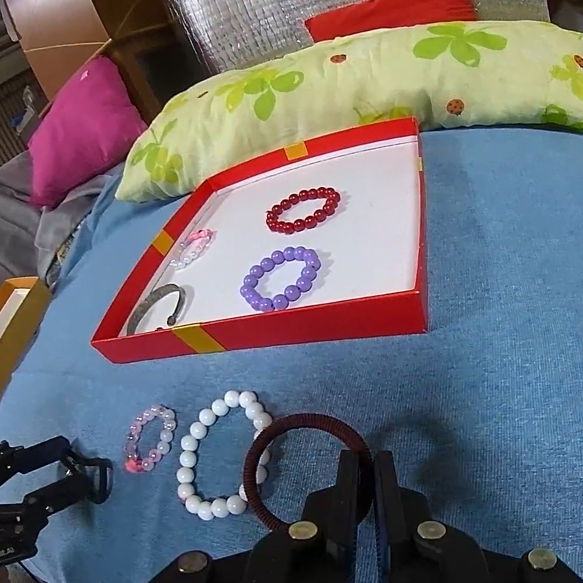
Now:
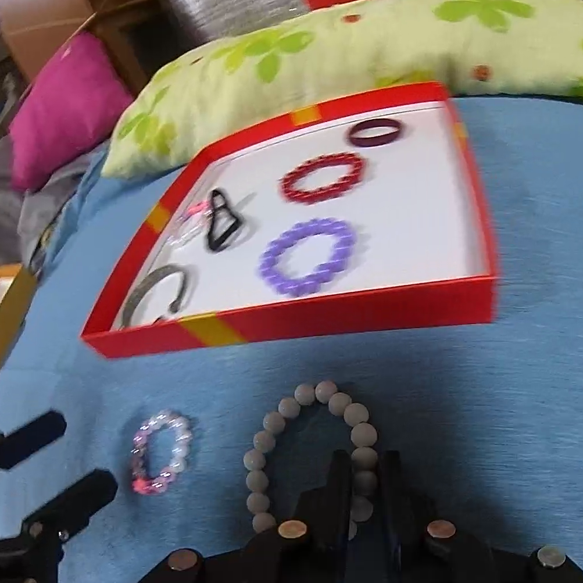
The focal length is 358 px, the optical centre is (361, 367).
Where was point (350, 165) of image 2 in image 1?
[326, 198]
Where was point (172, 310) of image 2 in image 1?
[170, 323]
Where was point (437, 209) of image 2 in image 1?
[394, 237]
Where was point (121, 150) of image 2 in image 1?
[133, 176]
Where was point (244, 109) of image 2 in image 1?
[244, 144]
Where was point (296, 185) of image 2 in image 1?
[279, 217]
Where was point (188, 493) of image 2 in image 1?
[170, 471]
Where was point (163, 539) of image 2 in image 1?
[146, 511]
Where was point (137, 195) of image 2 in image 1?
[146, 218]
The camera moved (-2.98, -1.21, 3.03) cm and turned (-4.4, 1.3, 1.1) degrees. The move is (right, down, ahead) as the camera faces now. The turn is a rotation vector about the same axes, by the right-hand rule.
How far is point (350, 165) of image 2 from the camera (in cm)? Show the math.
Same point in image 1: (326, 198)
Lens distortion: too large to triangulate
Estimated depth ≈ 23.7 cm
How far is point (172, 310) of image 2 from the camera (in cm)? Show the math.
Same point in image 1: (170, 323)
Lens distortion: too large to triangulate
Estimated depth ≈ 20.9 cm
